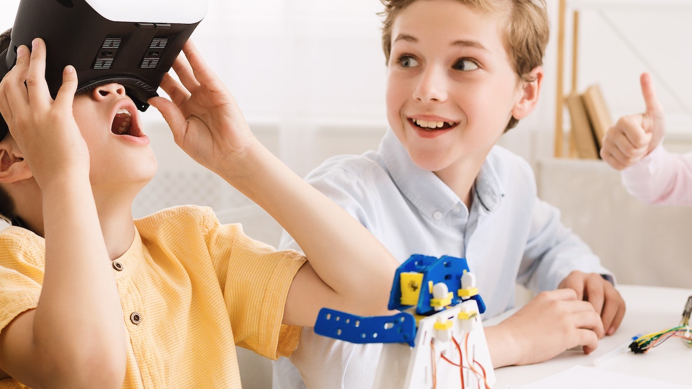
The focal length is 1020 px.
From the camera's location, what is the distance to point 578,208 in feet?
7.20

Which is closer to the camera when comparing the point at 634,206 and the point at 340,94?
the point at 634,206

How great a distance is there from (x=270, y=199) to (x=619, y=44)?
5.91 ft

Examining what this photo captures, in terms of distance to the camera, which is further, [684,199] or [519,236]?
[684,199]

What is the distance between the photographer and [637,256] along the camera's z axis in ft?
7.10

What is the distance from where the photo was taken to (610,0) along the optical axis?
230 cm

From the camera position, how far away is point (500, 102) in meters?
1.48

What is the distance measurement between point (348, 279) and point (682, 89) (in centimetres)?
182

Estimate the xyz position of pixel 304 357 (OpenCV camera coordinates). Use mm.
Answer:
(-45, 179, 1111)

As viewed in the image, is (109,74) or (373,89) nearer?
(109,74)

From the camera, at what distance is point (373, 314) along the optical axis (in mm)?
1153

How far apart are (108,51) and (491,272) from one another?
0.79 meters

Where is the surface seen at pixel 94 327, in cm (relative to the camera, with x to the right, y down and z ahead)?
(-22, 12, 87)

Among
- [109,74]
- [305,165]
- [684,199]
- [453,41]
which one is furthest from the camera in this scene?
[305,165]

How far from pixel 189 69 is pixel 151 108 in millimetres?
1618

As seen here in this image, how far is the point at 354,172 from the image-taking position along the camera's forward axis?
4.65ft

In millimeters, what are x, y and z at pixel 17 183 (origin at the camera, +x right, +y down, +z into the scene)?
(-361, -12, 1101)

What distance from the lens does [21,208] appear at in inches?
44.0

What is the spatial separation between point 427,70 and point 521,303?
115 centimetres

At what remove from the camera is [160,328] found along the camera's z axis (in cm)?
109

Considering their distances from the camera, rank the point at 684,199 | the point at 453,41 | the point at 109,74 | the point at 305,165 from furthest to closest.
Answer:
the point at 305,165 > the point at 684,199 > the point at 453,41 > the point at 109,74

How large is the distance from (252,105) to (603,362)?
1.73 m

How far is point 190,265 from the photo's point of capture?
1159 millimetres
